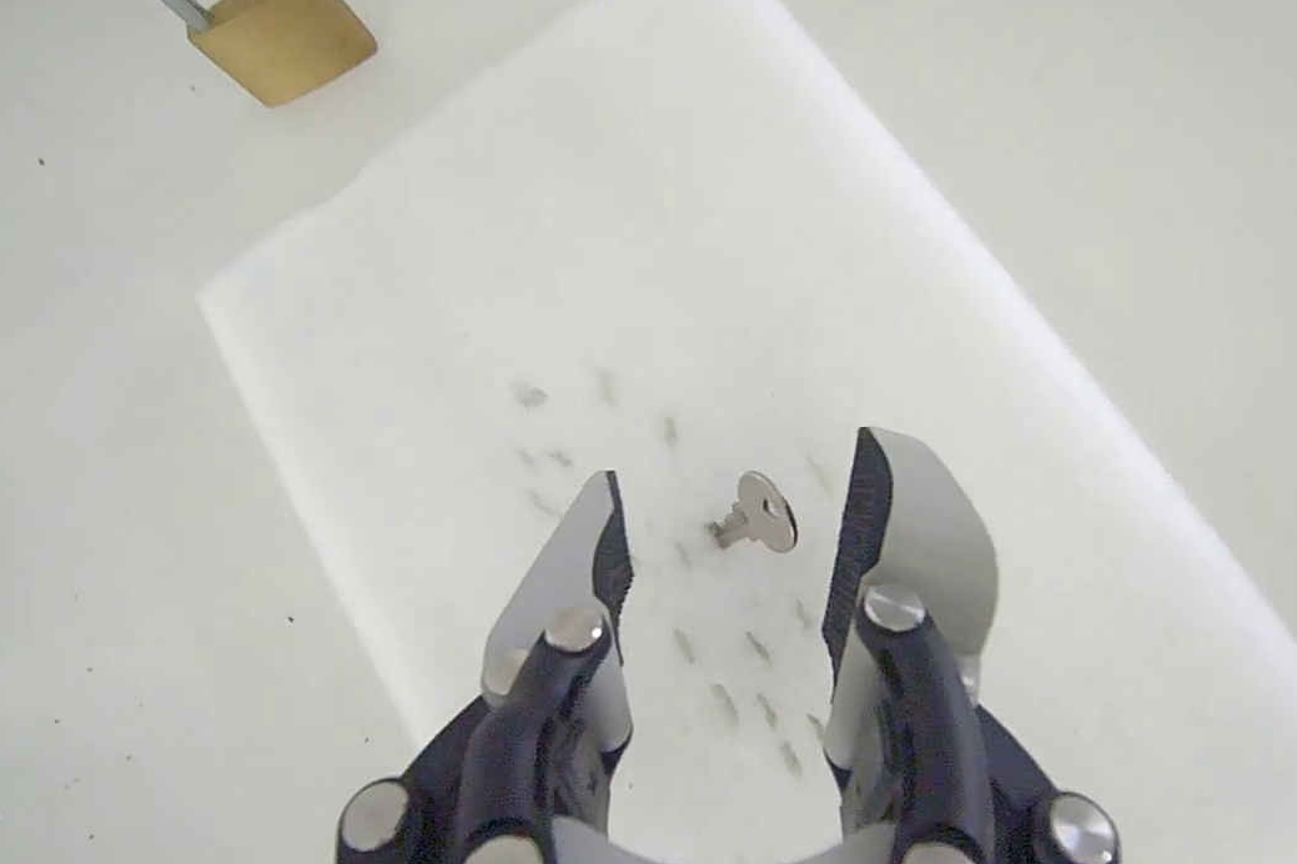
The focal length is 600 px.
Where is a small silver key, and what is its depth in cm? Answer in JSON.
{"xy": [757, 516], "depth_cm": 14.7}
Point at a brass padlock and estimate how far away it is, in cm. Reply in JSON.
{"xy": [269, 20], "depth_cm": 17.0}
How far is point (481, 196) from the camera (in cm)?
17.3
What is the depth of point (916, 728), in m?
0.07
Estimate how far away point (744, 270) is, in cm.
15.6
